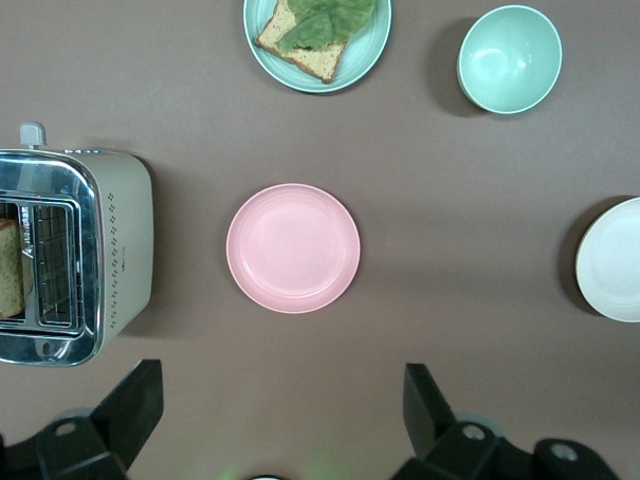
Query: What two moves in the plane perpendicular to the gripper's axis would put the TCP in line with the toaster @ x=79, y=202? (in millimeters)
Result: 239 mm to the left, then 68 mm up
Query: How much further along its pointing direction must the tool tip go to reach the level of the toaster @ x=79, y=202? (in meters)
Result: 0.282 m
